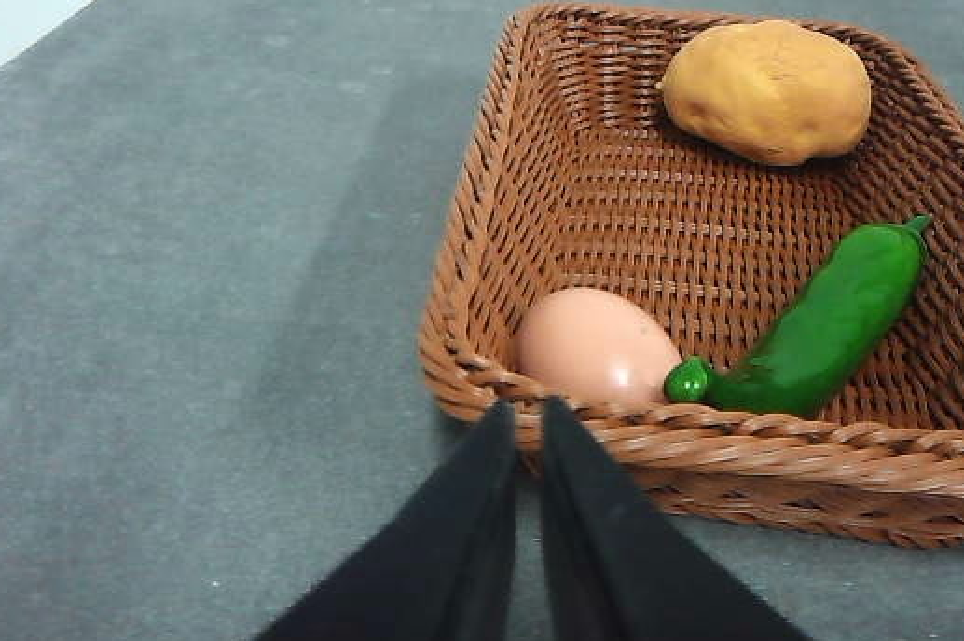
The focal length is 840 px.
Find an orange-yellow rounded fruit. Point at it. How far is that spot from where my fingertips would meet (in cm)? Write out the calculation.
Where the fingertips would meet: pixel (535, 424), depth: about 12.3 cm
Orange-yellow rounded fruit: pixel (772, 90), depth: about 36.7 cm
Forward = object depth - fingertip depth = 36.7 - 12.3 = 24.4 cm
Right of the fingertips: about 10.5 cm
Down from the fingertips: about -8.6 cm
Straight-line distance = sqrt(forward^2 + right^2 + down^2) = sqrt(24.4^2 + 10.5^2 + (-8.6)^2) = 27.9 cm
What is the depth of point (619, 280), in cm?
33.1
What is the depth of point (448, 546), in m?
0.08
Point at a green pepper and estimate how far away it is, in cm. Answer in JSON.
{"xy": [810, 351], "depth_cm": 26.3}
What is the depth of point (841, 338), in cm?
26.8
